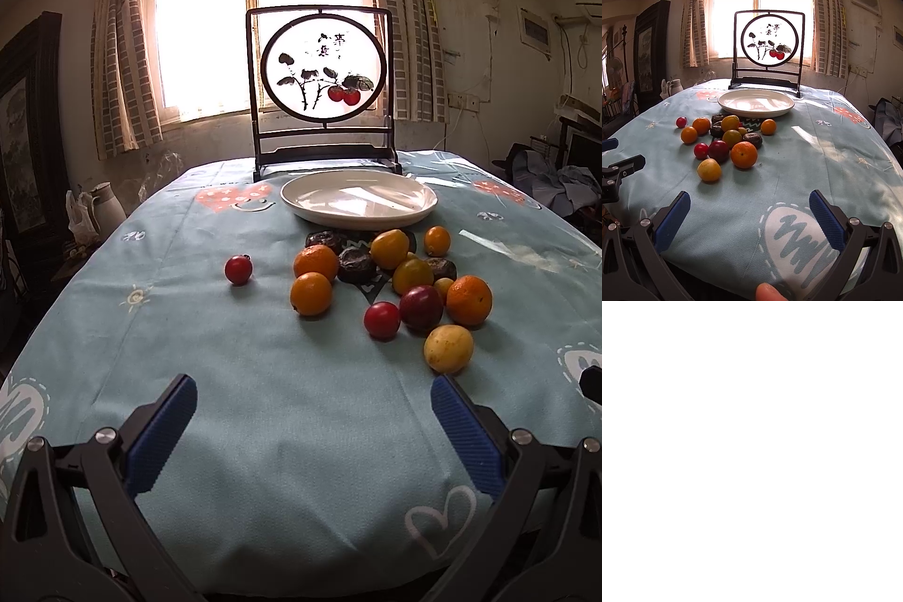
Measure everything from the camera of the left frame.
the depth at pixel 143,468? Measure in centimeters. Answer in JSON.
Answer:
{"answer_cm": 6.4}
is pixel 225,147 closer than 90 cm to the camera
Answer in JSON.
Answer:
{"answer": false}
From where this photo was taken, how far away is the table @ 265,418? Measure in centimeters. Answer in JSON.
Answer:
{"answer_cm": 18.1}
What's the distance between the table @ 265,418 and pixel 463,479? Measure in centimeters. Answer in JSON.
Answer:
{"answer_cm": 13.2}
